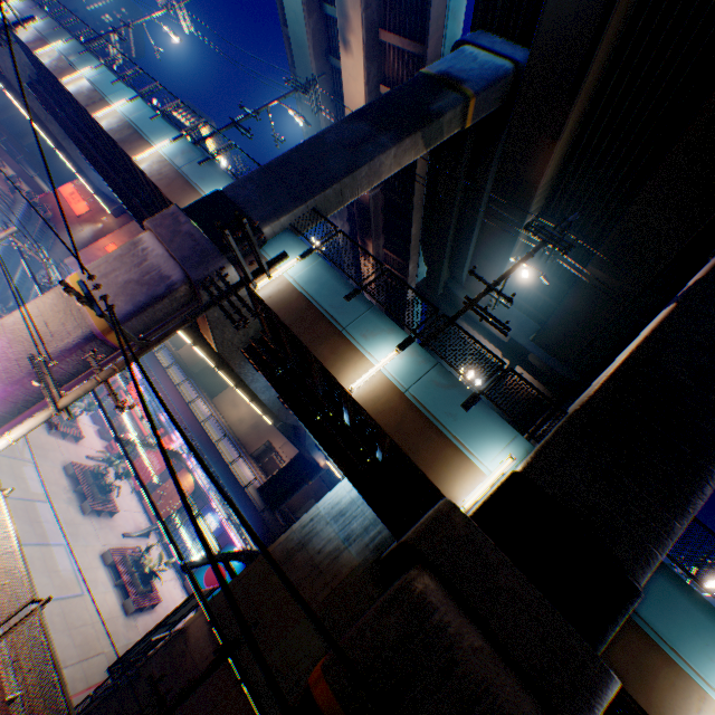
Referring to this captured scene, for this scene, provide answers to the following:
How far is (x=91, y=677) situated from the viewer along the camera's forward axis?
1579cm

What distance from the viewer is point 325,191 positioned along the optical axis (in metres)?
13.4

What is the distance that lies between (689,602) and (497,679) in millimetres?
4486

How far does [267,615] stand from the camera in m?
15.4

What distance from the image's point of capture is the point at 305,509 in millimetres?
50562

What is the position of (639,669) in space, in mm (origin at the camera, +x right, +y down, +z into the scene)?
(5564, 6158, 7051)

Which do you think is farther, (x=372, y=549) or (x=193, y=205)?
(x=372, y=549)

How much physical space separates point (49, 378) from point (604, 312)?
2380 cm

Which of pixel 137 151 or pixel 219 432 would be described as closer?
pixel 137 151

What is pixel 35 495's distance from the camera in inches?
798

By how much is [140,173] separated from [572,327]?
2542 cm

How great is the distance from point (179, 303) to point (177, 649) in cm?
1453

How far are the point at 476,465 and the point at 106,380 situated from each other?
879 cm

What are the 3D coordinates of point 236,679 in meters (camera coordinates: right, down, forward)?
(-4.90, 13.02, 14.45)

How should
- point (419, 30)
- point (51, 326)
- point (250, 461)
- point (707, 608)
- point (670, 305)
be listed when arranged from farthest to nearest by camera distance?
point (250, 461)
point (419, 30)
point (51, 326)
point (670, 305)
point (707, 608)

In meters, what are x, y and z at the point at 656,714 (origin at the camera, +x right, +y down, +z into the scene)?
(5.64, 6.74, 6.75)

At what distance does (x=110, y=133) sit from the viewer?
17406mm

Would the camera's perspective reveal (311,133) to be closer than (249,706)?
No

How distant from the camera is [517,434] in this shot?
9273mm

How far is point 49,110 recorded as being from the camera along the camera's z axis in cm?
2577

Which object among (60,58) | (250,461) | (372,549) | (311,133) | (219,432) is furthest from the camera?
(250,461)

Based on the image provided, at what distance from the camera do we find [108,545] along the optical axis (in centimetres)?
2264

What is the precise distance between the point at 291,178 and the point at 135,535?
2665cm
